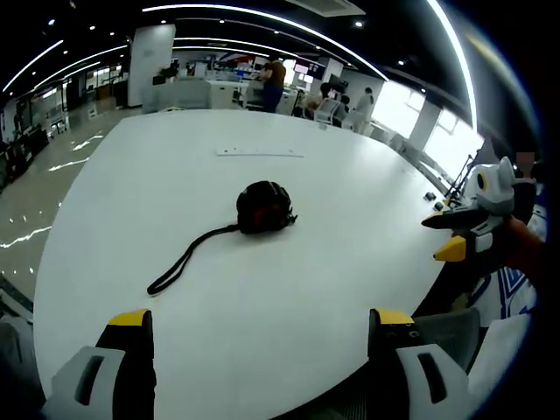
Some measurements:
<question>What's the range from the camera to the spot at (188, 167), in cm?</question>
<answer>The camera is 42.3 cm from the spot at (188, 167).</answer>
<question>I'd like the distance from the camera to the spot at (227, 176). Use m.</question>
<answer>The spot at (227, 176) sits about 0.428 m away.</answer>
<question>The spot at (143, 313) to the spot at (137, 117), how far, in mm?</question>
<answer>Straight line: 1034 mm.</answer>
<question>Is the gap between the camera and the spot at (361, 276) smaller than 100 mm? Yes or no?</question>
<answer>no</answer>
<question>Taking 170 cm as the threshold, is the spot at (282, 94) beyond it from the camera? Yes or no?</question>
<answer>yes</answer>
